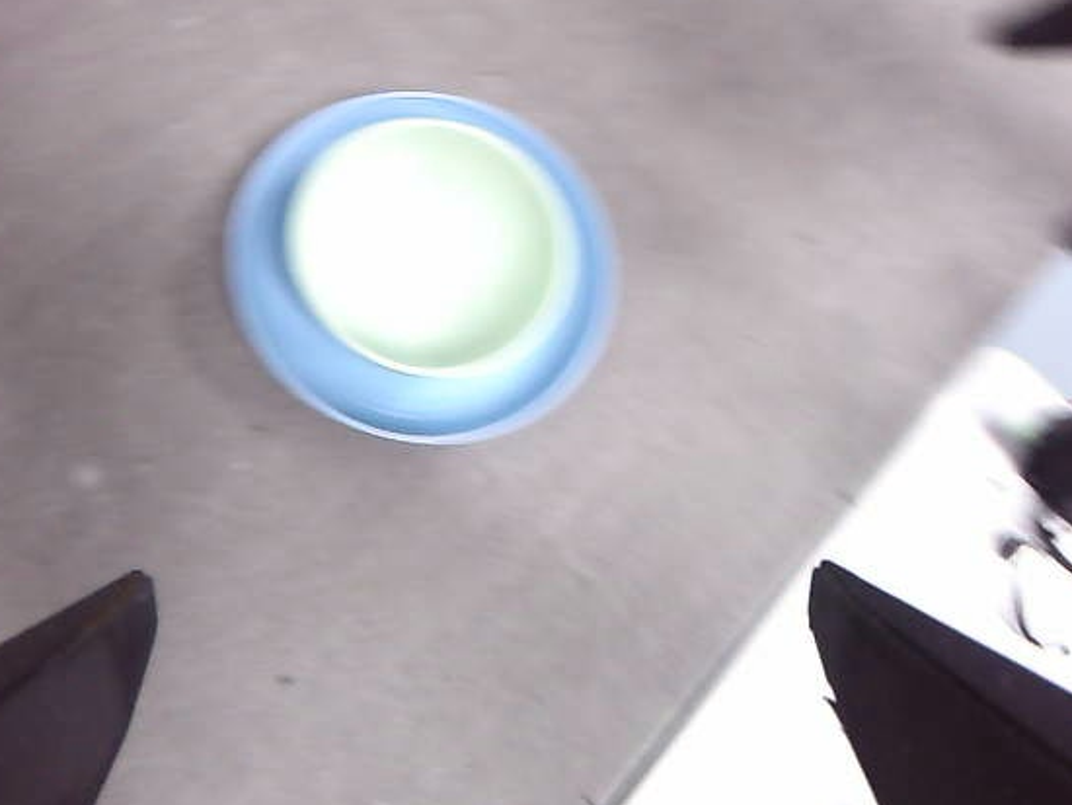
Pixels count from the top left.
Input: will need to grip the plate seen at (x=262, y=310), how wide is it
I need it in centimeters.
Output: About 20.7 centimeters
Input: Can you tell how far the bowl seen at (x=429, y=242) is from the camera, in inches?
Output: About 19.6 inches
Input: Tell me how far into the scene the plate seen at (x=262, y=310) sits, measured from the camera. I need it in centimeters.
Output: About 45.4 centimeters
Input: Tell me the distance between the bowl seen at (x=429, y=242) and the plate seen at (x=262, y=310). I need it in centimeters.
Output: About 10.3 centimeters
